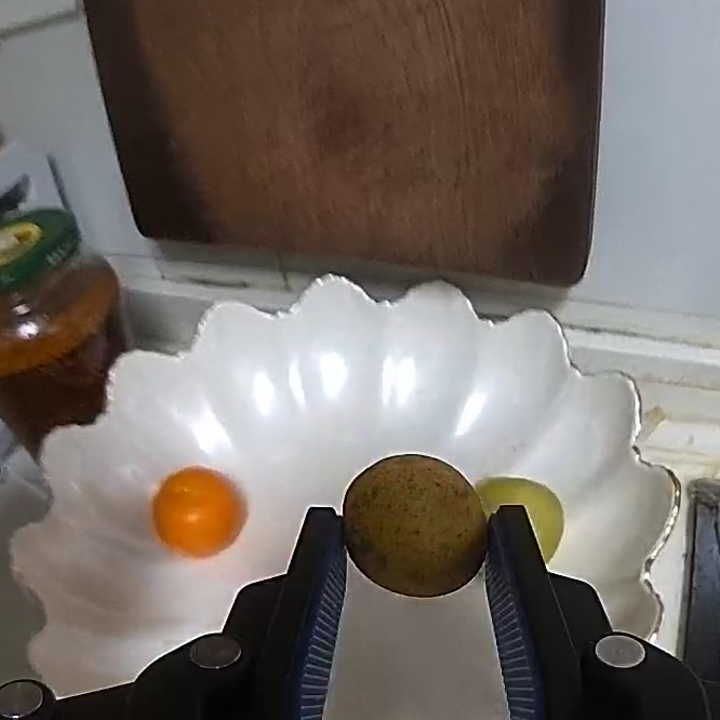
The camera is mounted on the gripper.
- If a flash went off at the camera, which object would its light reach last, the orange fruit near [198, 511] or the yellow-green fruit near [414, 517]?
A) the yellow-green fruit B) the orange fruit
- B
- Someone says the orange fruit near [198, 511] is nearer to the camera than the yellow-green fruit near [414, 517]. Are they right?
A) no B) yes
- A
- Dragging a cursor across the photo from the right edge to the left edge, which would it pass first, the yellow-green fruit near [414, 517] or the orange fruit near [198, 511]?
A) the yellow-green fruit B) the orange fruit
- A
- Which is horizontally closer to the image's left edge, the orange fruit near [198, 511] or the yellow-green fruit near [414, 517]?
A) the yellow-green fruit B) the orange fruit
- B
